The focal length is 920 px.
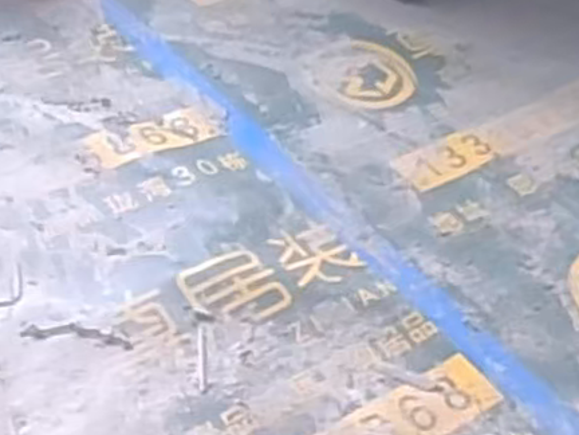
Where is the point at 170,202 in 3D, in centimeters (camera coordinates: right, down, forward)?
(-14.1, -1.8, 108.7)

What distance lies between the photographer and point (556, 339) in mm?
1025

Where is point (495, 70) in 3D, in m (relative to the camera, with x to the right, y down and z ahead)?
(0.300, -0.215, 1.404)

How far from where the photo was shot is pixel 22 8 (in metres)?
1.337

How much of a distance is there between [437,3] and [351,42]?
21.0 cm

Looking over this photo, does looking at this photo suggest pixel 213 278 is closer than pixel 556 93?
Yes

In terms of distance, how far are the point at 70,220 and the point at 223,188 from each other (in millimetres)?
193

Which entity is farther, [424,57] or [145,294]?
[424,57]

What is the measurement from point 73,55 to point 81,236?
35.7 cm

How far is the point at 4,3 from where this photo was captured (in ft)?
4.409

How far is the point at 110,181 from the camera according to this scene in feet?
3.592

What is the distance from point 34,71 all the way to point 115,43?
0.452ft

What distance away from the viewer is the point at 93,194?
107.6cm

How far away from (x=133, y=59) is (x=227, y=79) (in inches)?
5.29

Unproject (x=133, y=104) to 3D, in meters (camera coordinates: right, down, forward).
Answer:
(-0.207, -0.150, 1.215)

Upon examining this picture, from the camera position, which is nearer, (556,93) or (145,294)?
(145,294)

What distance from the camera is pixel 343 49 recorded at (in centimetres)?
137.9

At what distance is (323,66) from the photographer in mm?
1348

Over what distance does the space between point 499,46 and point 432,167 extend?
0.344 meters

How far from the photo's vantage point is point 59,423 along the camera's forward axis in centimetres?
84.2

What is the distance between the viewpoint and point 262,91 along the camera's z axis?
1.281m
